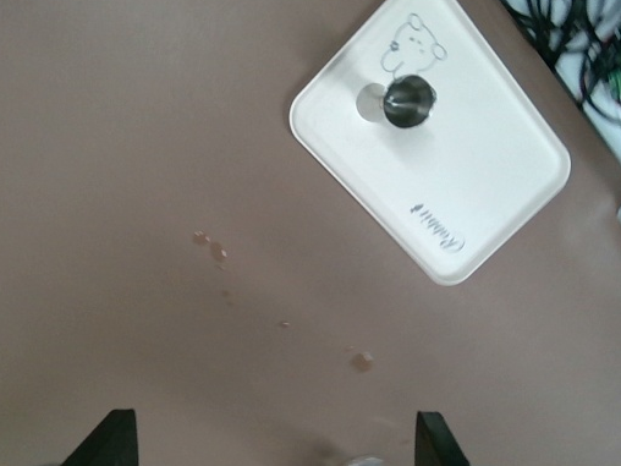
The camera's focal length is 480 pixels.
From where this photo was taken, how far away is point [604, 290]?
Approximately 26 in.
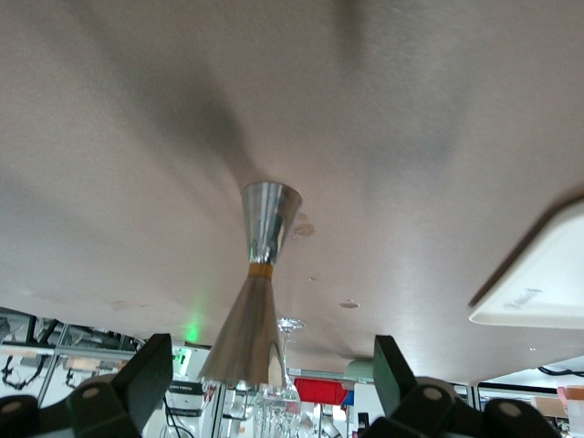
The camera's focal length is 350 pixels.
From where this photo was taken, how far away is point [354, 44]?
Approximately 5 in.
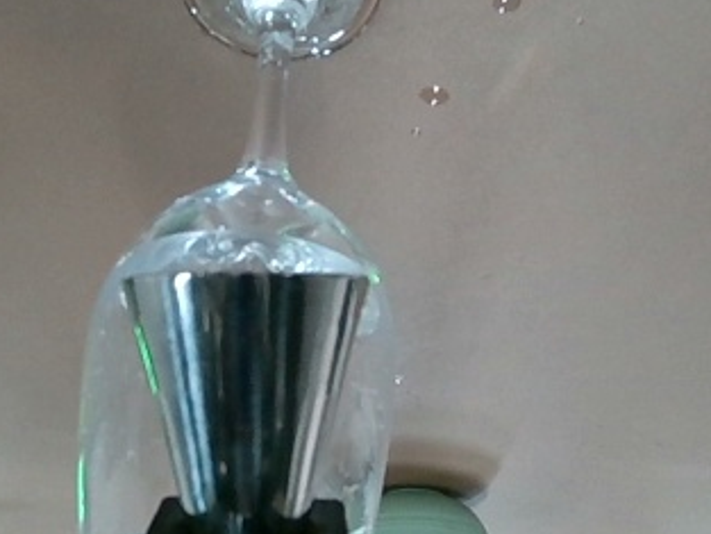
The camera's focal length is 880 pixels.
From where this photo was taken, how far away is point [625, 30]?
Approximately 12 in.
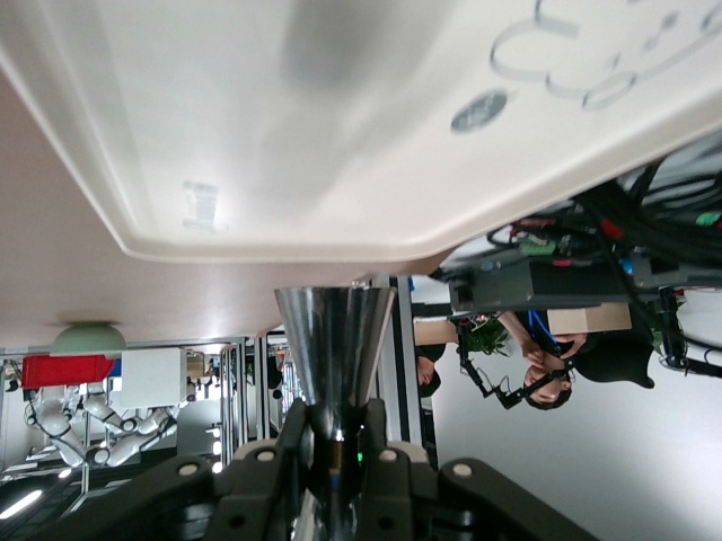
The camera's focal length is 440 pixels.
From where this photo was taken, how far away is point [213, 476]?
Approximately 4 in.
